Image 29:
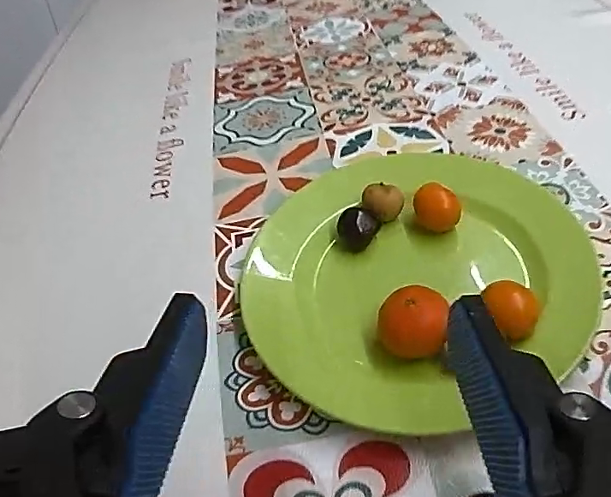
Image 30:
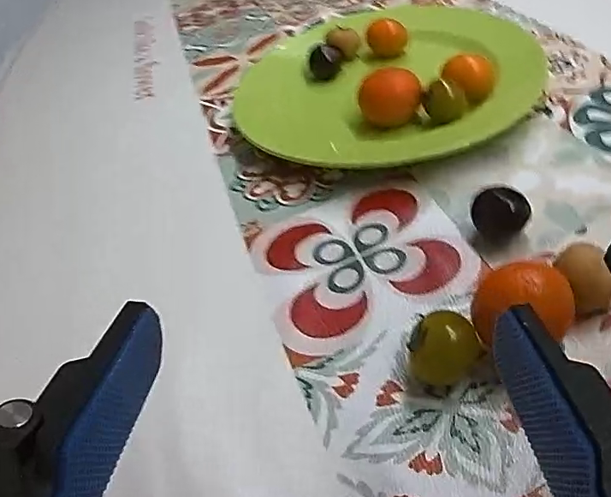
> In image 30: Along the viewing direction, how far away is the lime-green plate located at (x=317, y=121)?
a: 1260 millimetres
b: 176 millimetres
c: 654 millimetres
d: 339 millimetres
d
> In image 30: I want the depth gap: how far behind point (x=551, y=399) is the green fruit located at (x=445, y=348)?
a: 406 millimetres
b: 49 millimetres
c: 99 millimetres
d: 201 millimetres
c
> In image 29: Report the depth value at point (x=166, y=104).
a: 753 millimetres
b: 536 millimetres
b
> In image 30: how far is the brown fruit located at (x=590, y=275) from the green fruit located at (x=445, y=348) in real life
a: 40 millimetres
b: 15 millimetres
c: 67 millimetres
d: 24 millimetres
c
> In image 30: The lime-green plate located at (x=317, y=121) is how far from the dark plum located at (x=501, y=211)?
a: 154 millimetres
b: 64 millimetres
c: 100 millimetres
a
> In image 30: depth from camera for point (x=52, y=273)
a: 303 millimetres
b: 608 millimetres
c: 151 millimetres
a
